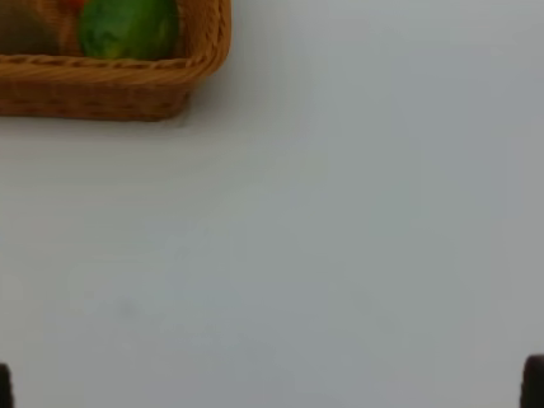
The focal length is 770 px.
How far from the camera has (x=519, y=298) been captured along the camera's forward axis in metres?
0.46

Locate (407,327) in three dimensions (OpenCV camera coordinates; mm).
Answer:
(77, 70, 444)

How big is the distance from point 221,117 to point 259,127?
0.094 feet

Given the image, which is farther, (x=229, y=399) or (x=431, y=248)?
(x=431, y=248)

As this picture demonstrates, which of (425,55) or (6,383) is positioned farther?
(425,55)

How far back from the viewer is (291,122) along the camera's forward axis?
0.55m

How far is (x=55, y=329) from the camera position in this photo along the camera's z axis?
0.42 m

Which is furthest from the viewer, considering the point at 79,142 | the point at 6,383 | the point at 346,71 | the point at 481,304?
the point at 346,71

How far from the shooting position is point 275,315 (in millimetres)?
442

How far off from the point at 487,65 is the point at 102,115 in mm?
300

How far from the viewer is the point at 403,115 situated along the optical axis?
0.57 m

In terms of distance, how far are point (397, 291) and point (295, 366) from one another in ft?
0.27

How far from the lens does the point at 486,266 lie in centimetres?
47.8

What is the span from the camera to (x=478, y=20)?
2.138ft

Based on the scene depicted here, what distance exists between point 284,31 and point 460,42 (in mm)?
142

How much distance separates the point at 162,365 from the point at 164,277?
0.06 metres

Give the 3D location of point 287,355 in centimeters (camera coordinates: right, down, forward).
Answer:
(0.9, 8.3, 42.5)

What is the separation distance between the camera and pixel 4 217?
18.72 inches

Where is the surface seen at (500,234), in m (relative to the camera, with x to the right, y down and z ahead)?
(0.144, 0.019, 0.496)

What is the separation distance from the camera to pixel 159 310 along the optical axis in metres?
0.44

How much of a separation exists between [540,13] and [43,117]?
1.373 ft

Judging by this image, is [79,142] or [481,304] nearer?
[481,304]

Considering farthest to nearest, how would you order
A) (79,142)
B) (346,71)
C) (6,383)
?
(346,71), (79,142), (6,383)
